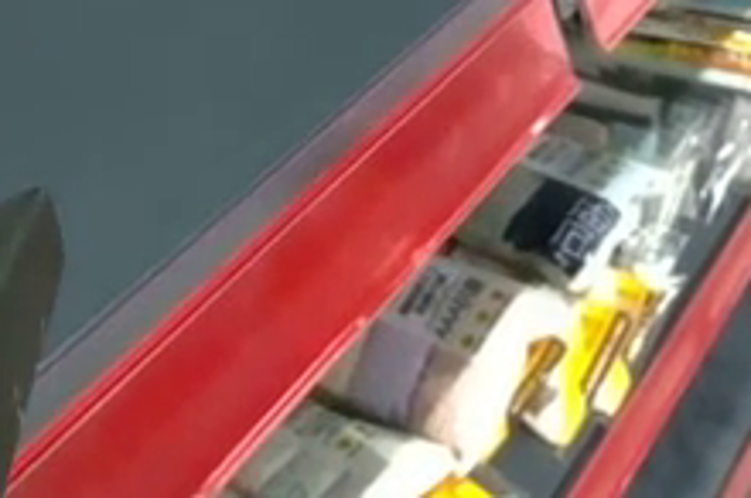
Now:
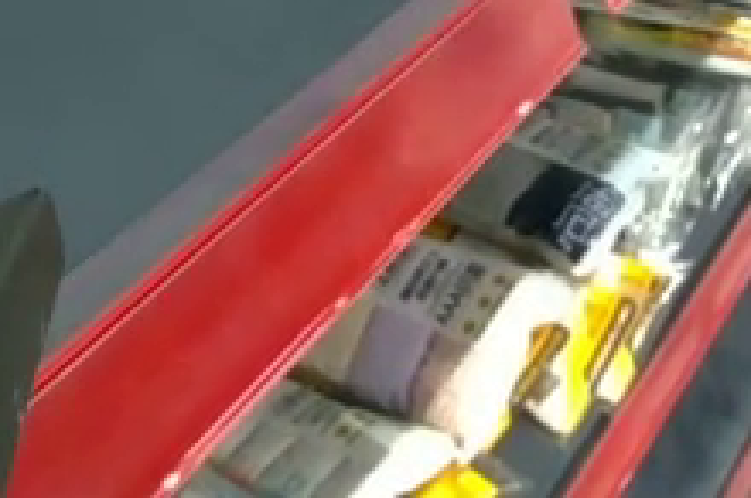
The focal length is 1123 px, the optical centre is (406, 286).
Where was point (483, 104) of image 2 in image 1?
[480, 145]
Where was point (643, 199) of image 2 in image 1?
[638, 214]
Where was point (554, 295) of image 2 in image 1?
[551, 309]
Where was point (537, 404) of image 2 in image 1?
[534, 416]
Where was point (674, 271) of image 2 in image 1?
[668, 285]
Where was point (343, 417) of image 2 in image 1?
[344, 430]
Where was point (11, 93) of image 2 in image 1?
[31, 141]
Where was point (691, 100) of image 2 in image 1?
[686, 114]
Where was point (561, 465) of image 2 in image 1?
[558, 476]
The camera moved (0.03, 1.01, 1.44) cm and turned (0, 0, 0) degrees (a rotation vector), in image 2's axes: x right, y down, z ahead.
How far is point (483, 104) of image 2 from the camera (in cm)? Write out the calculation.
In image 1: (480, 145)
Lens distortion: small
With the camera's turn undone = (480, 145) rotated by (0, 0, 0) degrees = (480, 145)
Parallax in y = 145 − 104 = 41 px
Pixels from centre = 145 − 286 = -141 px
Depth = (focal length × move down − pixels from centre × move ahead) / parallax = (1123 × 1.01 − (-141) × 1.44) / 41 = (1134.23 − (-203.04)) / 41 = 1337.27 / 41 = 32.6 cm
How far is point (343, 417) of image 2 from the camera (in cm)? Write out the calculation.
In image 1: (344, 430)
Lens distortion: small
With the camera's turn undone = (344, 430) rotated by (0, 0, 0) degrees = (344, 430)
Parallax in y = 430 − 417 = 13 px
Pixels from centre = 430 − 286 = 144 px
Depth = (focal length × move down − pixels from centre × move ahead) / parallax = (1123 × 1.01 − 144 × 1.44) / 13 = (1134.23 − 207.36) / 13 = 926.87 / 13 = 71.3 cm
